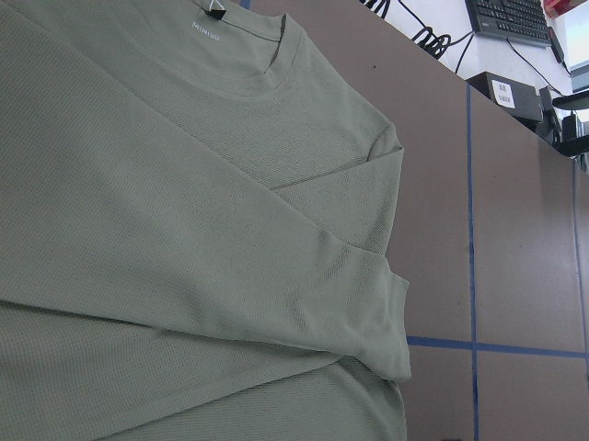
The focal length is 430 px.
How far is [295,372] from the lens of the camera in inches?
14.67

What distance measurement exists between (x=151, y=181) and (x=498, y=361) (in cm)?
53.3

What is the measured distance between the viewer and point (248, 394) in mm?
347

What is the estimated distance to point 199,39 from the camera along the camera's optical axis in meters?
0.374

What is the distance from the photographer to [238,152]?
0.380 metres

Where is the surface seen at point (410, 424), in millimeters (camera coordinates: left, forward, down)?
(-127, 469, 222)

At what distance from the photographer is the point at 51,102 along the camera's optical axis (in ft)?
0.953

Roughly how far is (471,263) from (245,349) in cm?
38.4

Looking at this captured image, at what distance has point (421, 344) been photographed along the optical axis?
1.646 feet

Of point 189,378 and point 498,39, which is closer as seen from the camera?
point 189,378

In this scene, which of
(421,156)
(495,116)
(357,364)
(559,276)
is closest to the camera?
(357,364)

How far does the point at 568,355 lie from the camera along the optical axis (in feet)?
2.481

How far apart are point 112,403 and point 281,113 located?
0.286 m

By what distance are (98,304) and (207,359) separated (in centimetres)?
9.2

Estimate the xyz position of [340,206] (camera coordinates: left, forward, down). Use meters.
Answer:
(-0.048, 0.448, -0.018)

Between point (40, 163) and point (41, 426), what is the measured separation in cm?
16.4

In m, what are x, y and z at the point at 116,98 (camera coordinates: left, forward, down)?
(0.133, 0.318, -0.092)

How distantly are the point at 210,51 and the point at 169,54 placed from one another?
0.133 ft

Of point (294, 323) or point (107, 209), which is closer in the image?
point (107, 209)

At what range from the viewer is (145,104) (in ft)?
1.088

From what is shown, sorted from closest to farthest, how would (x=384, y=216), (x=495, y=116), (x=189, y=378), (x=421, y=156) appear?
1. (x=189, y=378)
2. (x=384, y=216)
3. (x=421, y=156)
4. (x=495, y=116)

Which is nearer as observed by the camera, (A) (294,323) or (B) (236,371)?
(B) (236,371)

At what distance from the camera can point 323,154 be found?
1.470ft
